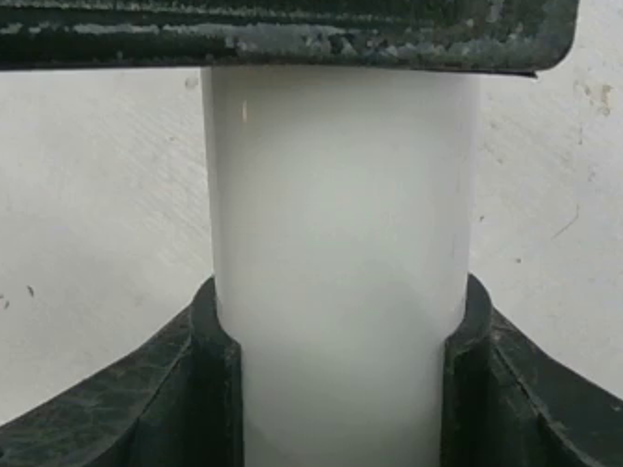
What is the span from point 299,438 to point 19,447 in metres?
0.040

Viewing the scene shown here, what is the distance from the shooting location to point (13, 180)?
372mm

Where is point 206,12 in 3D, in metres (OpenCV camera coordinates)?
(-0.009, -0.020, 0.072)

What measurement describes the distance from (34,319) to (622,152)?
27.1cm

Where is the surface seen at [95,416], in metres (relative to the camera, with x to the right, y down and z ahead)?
(-0.023, 0.020, 0.089)

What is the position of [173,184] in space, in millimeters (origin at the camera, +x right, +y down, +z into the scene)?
(-61, -22, 367)

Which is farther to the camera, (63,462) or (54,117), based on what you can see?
(54,117)

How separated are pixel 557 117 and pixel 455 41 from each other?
307 mm

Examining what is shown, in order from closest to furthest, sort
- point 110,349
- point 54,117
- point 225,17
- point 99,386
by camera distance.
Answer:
1. point 225,17
2. point 99,386
3. point 110,349
4. point 54,117

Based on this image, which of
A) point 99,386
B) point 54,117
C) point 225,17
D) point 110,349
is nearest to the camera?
point 225,17

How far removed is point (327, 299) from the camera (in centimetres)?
10.4

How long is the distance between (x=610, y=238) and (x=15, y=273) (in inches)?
10.34

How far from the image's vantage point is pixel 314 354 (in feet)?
0.347

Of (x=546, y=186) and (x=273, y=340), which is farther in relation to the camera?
(x=546, y=186)

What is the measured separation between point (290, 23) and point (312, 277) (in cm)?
3.9

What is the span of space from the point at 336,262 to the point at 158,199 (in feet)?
0.897

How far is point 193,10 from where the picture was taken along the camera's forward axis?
72 mm

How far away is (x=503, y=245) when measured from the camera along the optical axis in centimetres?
35.1

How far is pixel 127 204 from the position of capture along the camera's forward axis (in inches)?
14.41

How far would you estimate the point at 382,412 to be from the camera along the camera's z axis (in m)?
0.108

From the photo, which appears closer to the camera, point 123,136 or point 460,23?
point 460,23

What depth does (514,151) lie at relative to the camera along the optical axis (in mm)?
360

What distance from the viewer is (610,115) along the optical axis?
0.361 meters
